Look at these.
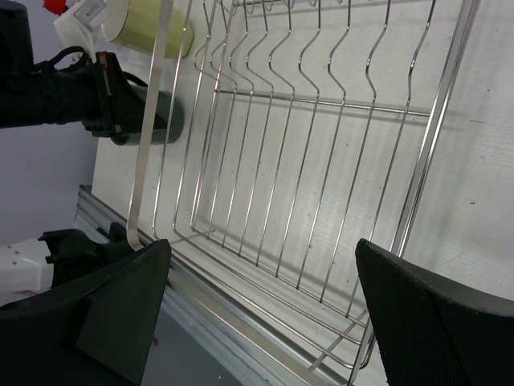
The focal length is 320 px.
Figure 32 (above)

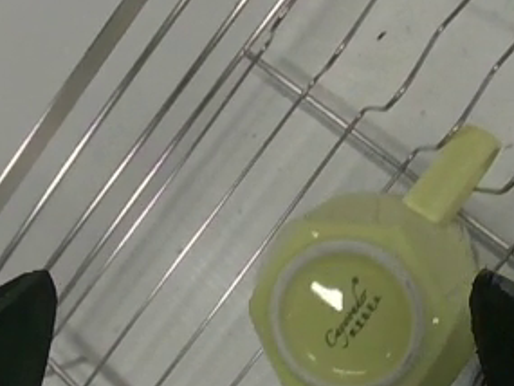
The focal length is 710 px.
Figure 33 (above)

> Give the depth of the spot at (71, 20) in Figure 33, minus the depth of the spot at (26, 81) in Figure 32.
99 mm
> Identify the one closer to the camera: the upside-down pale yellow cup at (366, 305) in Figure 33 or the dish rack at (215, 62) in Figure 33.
the upside-down pale yellow cup
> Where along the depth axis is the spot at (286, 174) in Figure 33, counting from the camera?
374 mm
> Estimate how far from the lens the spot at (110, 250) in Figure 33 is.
402 mm
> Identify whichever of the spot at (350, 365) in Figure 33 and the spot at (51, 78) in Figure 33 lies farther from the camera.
the spot at (51, 78) in Figure 33
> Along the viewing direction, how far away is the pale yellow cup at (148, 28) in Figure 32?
425 mm
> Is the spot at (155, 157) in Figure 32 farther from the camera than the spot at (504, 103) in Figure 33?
yes
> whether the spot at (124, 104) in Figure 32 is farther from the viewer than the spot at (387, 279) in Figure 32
yes
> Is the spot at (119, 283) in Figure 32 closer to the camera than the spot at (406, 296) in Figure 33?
yes
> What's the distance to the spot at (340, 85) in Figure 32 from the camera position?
327 mm
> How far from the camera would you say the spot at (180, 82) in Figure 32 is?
511 mm
